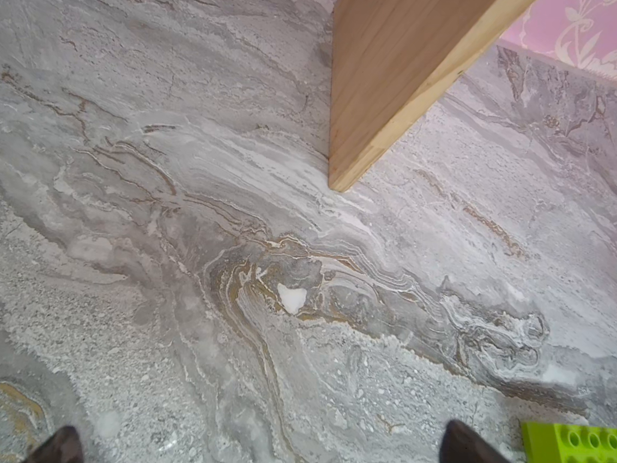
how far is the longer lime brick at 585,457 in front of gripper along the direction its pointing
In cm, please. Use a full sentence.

Measured along the approach axis, the fingertips are short of the longer lime brick at 585,457 by 8.0 centimetres.

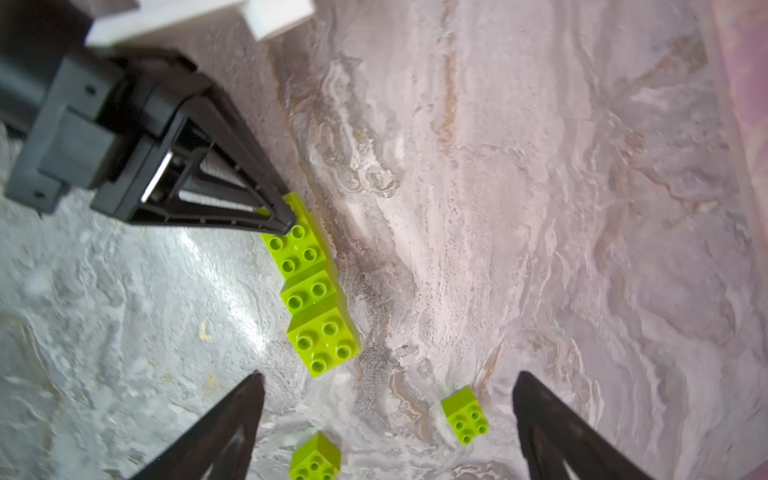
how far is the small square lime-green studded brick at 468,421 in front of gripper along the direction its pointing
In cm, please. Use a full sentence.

Measured along the approach axis, the fingertips are short of the small square lime-green studded brick at 468,421 by 8.6 centimetres.

